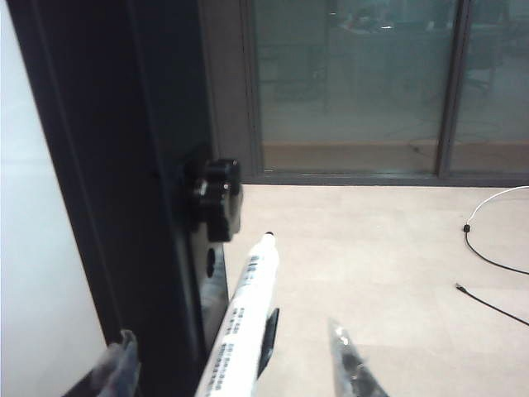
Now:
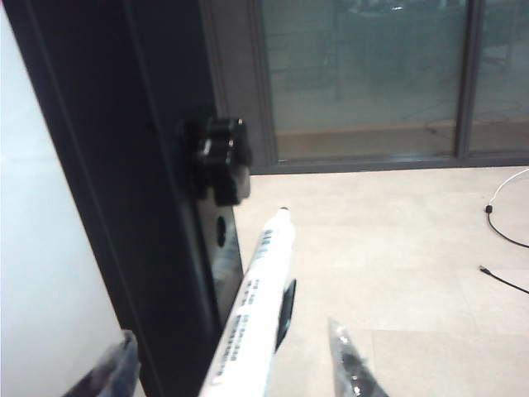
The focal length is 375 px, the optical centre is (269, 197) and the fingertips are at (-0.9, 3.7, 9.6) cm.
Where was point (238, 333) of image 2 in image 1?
[223, 362]
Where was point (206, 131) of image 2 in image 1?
[203, 172]
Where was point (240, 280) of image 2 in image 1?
[226, 307]
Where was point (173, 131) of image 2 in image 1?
[173, 174]
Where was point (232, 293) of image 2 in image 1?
[218, 320]
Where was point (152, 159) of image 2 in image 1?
[152, 199]
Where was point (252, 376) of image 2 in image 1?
out of view
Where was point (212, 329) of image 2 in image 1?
[198, 356]
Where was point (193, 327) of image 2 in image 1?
[179, 354]
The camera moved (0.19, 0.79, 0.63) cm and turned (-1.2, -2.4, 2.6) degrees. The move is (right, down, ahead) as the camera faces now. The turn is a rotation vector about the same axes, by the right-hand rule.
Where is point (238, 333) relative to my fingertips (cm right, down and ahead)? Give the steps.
In image 1: (223, 362)
Lens distortion: small
Without the rotation = (223, 362) rotated by (1.2, 2.4, -2.6) degrees = (246, 354)
Parallax in y = 354 - 333 = 21 px
Pixels from centre = 354 - 197 = 157 px
Depth = (focal length * move down - pixels from centre * move ahead) / parallax = (375 * 0.79 - 157 * 0.63) / 21 = (296.25 - 98.91) / 21 = 197.34 / 21 = 9.4 cm
Right of the camera = (x - centre x) * depth / focal length = (238 - 269) * 9.4 / 375 = -0.8 cm
Down from the camera = (y - centre y) * depth / focal length = (333 - 197) * 9.4 / 375 = 3.4 cm
From the fingertips = (right, down, depth) - fingertips = (-0.8, 3.4, 9.4) - (-0.9, 3.7, 9.6) = (0.1, -0.3, -0.2) cm
Between the fingers? yes
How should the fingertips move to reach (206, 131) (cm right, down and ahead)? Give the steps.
In image 1: (203, 172)
Lens distortion: small
Without the rotation = (203, 172) rotated by (1.2, 2.4, -2.6) degrees = (218, 167)
Parallax in y = 167 - 131 = 36 px
Pixels from centre = 167 - 197 = -30 px
Depth = (focal length * move down - pixels from centre * move ahead) / parallax = (375 * 0.79 - (-30) * 0.63) / 36 = (296.25 - (-18.9)) / 36 = 315.15 / 36 = 8.8 cm
Right of the camera = (x - centre x) * depth / focal length = (206 - 269) * 8.8 / 375 = -1.5 cm
Down from the camera = (y - centre y) * depth / focal length = (131 - 197) * 8.8 / 375 = -1.5 cm
From the fingertips = (right, down, depth) - fingertips = (-1.5, -1.5, 8.8) - (-0.9, 3.7, 9.6) = (-0.6, -5.2, -0.8) cm
Between the fingers? no
